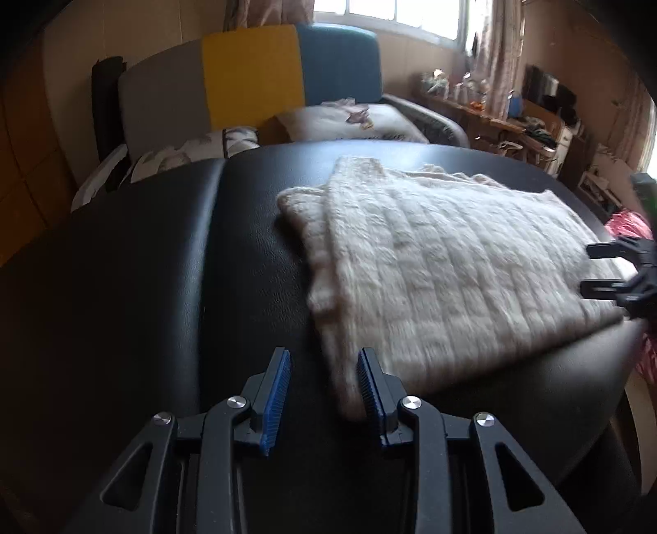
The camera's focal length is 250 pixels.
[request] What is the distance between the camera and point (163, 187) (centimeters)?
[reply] 31.1 cm
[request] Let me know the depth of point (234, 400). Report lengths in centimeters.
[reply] 7.7 cm
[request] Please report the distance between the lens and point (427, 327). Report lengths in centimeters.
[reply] 12.6 cm
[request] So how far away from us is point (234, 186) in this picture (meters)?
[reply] 0.289 m
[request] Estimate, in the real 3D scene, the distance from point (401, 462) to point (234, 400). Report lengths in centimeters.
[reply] 9.7 cm
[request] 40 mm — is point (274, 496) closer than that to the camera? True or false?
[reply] False
